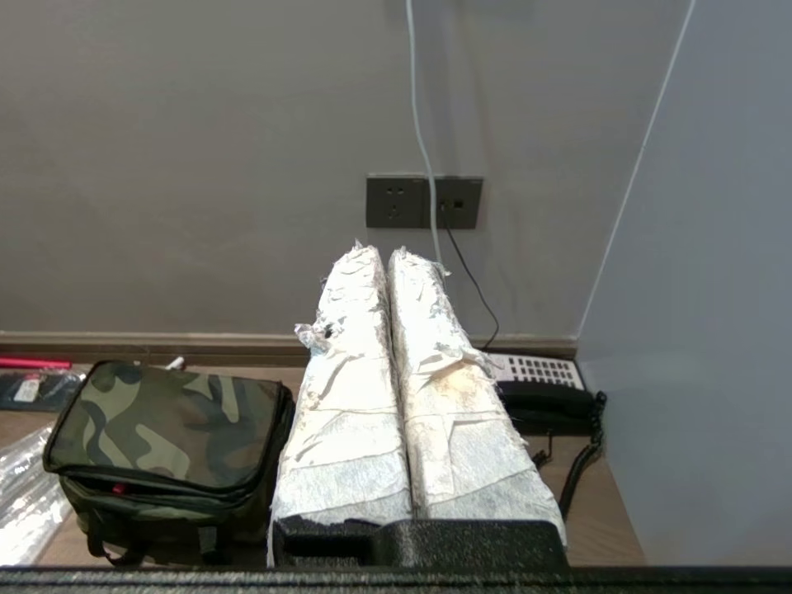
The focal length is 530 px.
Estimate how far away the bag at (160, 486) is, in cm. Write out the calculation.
Physical size ≈ 27.0 cm
Endpoints: (152, 553), (176, 369)
Apparent size = √((176 - 152)² + (553 - 369)²) = 186 px
Distance from the camera = focal length × physical size / apparent size = 530 × 27.0 / 186 = 76.9 cm
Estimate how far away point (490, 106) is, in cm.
73.6
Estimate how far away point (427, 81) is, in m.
0.716
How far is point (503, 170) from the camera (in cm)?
80.0
